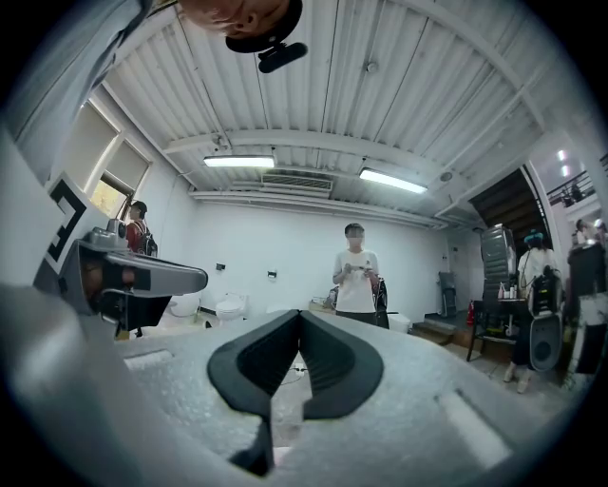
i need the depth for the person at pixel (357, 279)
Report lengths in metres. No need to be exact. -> 1.2
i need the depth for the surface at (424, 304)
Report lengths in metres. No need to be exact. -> 2.6
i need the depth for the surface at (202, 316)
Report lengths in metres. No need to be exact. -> 2.3
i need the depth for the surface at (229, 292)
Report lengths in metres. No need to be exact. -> 2.5
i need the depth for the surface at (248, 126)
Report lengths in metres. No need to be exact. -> 1.6
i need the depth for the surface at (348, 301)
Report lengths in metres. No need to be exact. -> 1.2
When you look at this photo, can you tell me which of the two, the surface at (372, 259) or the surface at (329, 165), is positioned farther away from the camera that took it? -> surface at (329, 165)
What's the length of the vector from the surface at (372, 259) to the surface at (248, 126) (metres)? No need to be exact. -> 2.3
